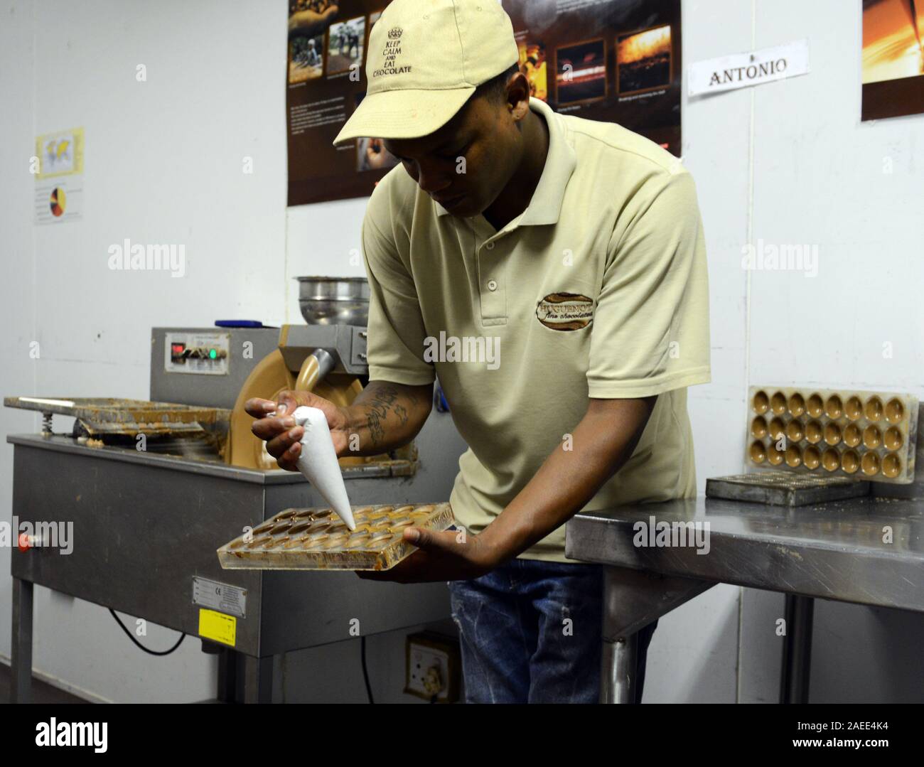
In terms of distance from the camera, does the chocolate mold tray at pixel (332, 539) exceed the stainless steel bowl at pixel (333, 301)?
No
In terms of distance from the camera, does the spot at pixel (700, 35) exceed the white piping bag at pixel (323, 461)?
Yes
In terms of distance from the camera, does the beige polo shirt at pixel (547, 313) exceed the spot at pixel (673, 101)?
No
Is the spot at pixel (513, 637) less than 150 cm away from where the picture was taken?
No
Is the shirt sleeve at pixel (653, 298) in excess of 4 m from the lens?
No
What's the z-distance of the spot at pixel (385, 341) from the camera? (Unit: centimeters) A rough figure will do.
204 cm
